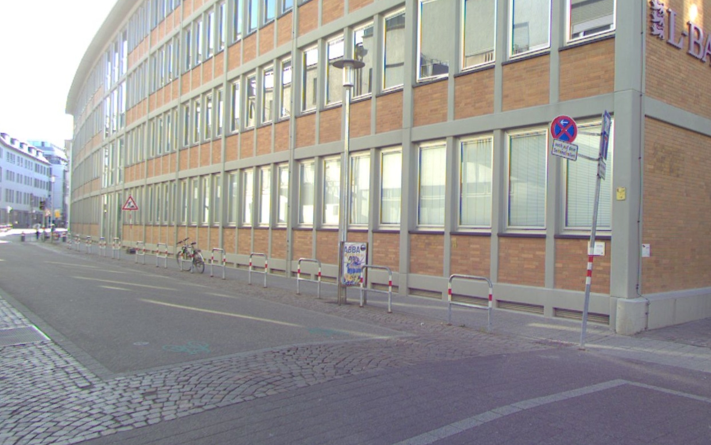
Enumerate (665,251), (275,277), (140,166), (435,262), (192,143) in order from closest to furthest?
(665,251) → (435,262) → (275,277) → (192,143) → (140,166)

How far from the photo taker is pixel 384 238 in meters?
13.7

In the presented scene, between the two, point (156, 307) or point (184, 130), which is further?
point (184, 130)

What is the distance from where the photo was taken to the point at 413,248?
12.9 metres

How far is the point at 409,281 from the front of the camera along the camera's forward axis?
12.9 metres

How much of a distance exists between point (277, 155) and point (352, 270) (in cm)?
720

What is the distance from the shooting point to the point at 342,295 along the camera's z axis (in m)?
11.7

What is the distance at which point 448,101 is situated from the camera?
12204 millimetres

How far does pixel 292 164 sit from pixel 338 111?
248 centimetres

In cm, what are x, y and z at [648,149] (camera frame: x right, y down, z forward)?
(473, -112, 908)

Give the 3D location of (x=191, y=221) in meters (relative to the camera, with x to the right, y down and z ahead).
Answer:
(-6.91, -0.02, 24.28)

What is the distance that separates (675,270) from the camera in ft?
33.0

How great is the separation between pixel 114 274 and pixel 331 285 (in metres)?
5.97

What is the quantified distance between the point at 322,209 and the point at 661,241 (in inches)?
351

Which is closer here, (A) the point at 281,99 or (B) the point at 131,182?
(A) the point at 281,99

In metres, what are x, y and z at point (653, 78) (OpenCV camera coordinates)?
(5.03, -2.34, 9.49)

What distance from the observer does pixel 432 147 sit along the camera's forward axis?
12.7 m

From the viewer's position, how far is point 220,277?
1618cm

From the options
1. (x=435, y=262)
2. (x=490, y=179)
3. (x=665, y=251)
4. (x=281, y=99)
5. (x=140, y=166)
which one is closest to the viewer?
(x=665, y=251)

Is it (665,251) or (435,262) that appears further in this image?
(435,262)

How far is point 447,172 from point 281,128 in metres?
7.37

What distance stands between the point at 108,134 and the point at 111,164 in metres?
1.91

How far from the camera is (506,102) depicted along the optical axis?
35.8ft
